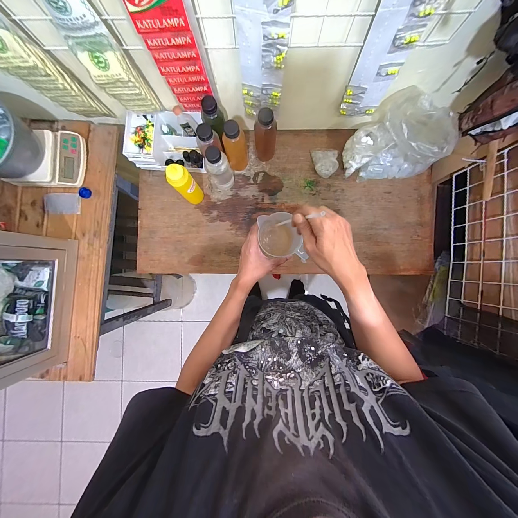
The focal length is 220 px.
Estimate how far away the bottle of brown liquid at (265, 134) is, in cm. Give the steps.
Edge pixels: (265, 106), (265, 162)
Physical span ≈ 16.7 cm
Apparent span = 162 - 106 = 56 px
Distance from the camera = focal length · physical span / apparent span = 220 · 16.7 / 56 = 65.6 cm
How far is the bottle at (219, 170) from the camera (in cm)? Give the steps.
Edge pixels: (208, 146), (228, 189)
Physical span ≈ 14.2 cm
Apparent span = √((228 - 208)² + (189 - 146)²) = 47 px
Distance from the camera = focal length · physical span / apparent span = 220 · 14.2 / 47 = 66.5 cm
